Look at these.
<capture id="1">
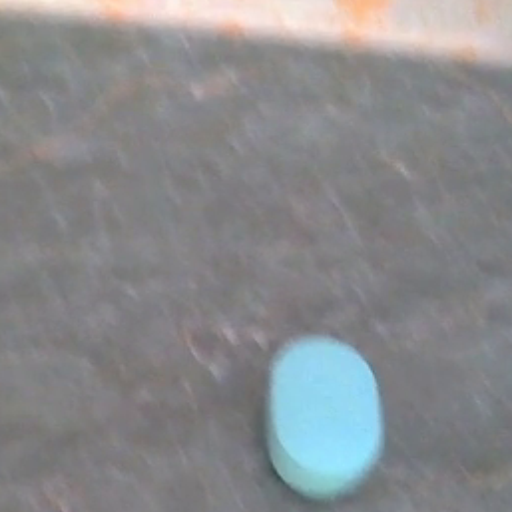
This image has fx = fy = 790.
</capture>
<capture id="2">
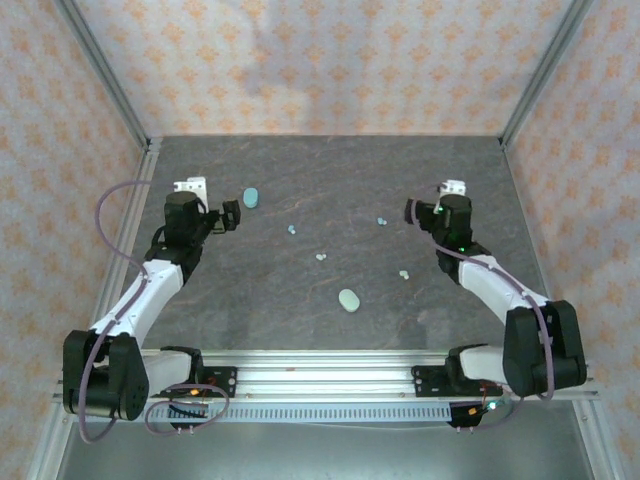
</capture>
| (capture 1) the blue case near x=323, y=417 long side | 6 centimeters |
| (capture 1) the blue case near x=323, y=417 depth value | 28 centimeters |
